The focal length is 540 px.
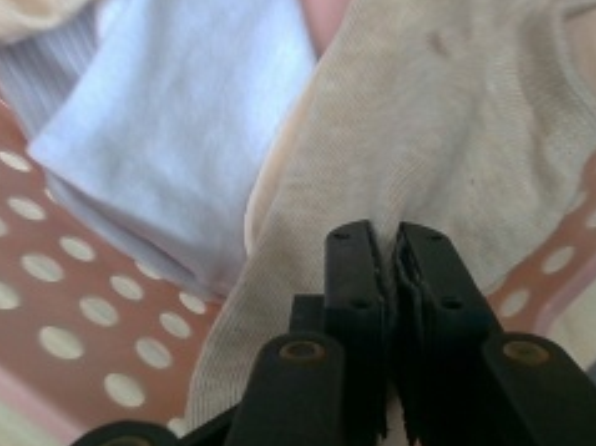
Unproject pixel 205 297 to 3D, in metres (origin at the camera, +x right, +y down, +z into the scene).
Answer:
(-0.025, 0.021, 0.153)

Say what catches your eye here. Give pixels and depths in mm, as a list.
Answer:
- beige sock [457, 98]: 133 mm

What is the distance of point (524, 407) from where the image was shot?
5.9 centimetres

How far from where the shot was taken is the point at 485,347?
7.2 centimetres

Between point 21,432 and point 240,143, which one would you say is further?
point 21,432

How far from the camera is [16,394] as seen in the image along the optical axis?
9.4 cm

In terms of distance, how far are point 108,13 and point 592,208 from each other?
0.413 feet

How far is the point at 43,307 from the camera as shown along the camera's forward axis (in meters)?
0.111

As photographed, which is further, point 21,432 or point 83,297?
point 21,432

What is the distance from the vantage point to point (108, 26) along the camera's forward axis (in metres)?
0.130

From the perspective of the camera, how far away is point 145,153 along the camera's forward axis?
0.135m

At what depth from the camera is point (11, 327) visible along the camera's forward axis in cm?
10.2

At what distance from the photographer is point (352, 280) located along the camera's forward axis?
3.46 inches

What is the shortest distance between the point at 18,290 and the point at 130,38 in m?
0.061

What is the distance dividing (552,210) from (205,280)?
3.65 inches

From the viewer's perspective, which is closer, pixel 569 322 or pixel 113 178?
pixel 113 178

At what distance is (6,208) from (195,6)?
2.57 inches

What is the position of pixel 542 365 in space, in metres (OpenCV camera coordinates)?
(0.031, 0.018, 0.067)
